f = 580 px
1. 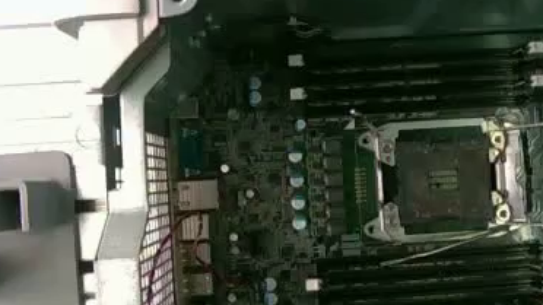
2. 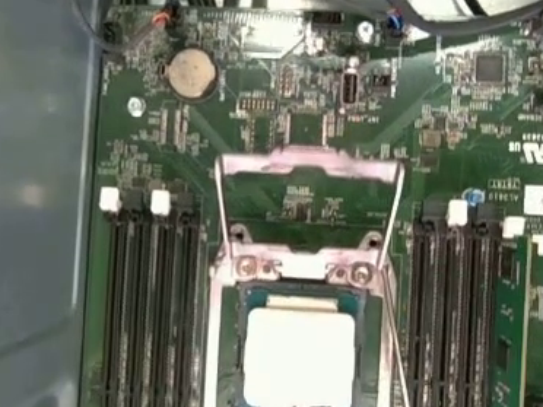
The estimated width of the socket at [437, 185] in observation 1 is 2 inches.
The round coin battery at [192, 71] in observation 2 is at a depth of 9 inches.
